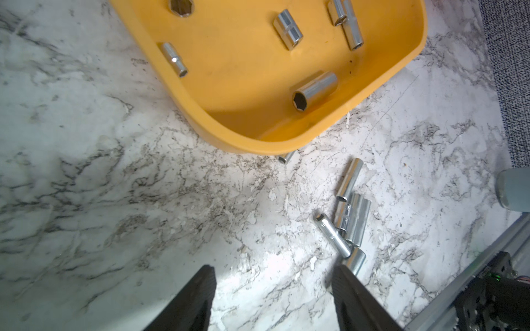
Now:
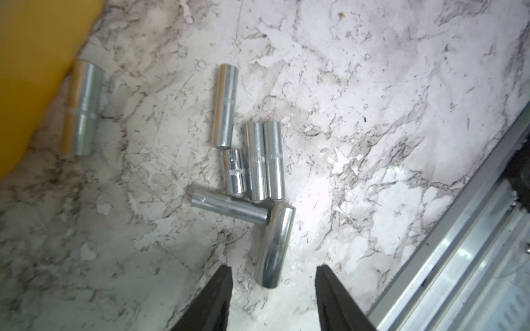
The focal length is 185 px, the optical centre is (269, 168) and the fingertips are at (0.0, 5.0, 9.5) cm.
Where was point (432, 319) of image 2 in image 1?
out of view
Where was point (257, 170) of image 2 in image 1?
[354, 222]
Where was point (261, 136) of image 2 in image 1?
[361, 204]
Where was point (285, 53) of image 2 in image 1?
[378, 167]
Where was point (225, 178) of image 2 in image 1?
[338, 217]
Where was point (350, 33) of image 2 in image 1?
[406, 176]
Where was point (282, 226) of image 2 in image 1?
[355, 264]
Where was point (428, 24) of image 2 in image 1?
[436, 192]
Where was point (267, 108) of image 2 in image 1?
[362, 190]
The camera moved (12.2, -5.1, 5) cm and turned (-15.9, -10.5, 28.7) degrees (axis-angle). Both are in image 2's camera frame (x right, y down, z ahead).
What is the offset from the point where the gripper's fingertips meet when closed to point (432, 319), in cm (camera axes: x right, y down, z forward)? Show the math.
In image 1: out of view, so can't triangulate
Depth by eye ≈ 15.3 cm
Right of the camera ≈ 13.5 cm
Down from the camera ≈ 11.8 cm
From the fingertips = (right, down, depth) - fingertips = (13.5, 11.8, 15.3) - (0.0, 5.0, 9.5) = (13.5, 6.8, 5.8) cm
Between the fingers? no
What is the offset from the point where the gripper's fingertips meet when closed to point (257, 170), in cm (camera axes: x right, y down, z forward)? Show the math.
In image 1: (354, 222)
Lens distortion: small
Corrected for the turn = (354, 222) rotated by (15.9, 10.5, -28.7) degrees = (402, 113)
Disparity in x = 402 - 257 = 145 px
Pixels from centre = 402 - 269 = 133 px
Depth = (focal length * move right - pixels from centre * move ahead) / disparity = (185 * 12.2 - 133 * 5) / 145 = (2257 - 665) / 145 = 1592 / 145 = 11.0 cm
Right of the camera = (x - centre x) * depth / focal length = (257 - 269) * 11.0 / 185 = -0.7 cm
Down from the camera = (y - centre y) * depth / focal length = (170 - 168) * 11.0 / 185 = 0.1 cm
From the fingertips = (right, down, depth) - fingertips = (-0.7, 0.1, 11.0) - (0.0, 5.0, 9.5) = (-0.7, -4.9, 1.5) cm
Between the fingers? no
